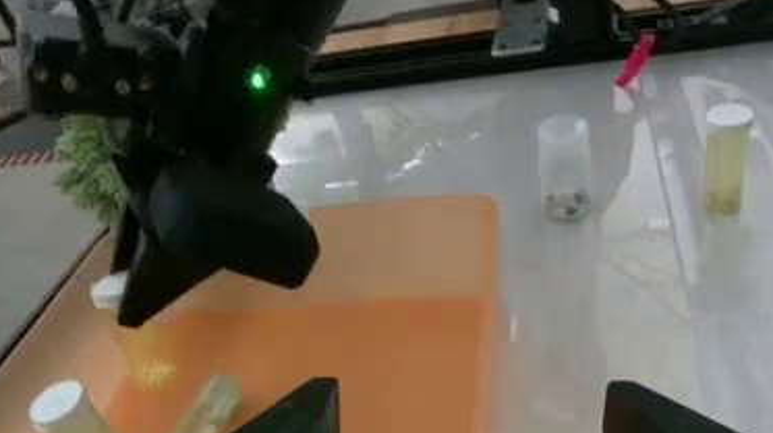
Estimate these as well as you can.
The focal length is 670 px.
For pointing straight at the small bottle @ [65, 417], is the needed shift up or down in the camera frame? Tell me briefly.
=> Head down to aim at the small bottle @ [65, 417].
tool tip to the orange bin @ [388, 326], distance please
Give it in centimeters. Tell me briefly.
=> Around 29.4 centimeters to the orange bin.
If the end effector travels 7.8 centimeters straight along where it's pointed, does it stop short of the small bottle @ [65, 417]?
=> yes
left or right to line up w/ the small bottle @ [65, 417]? Tell me briefly.
=> Hmm, left.
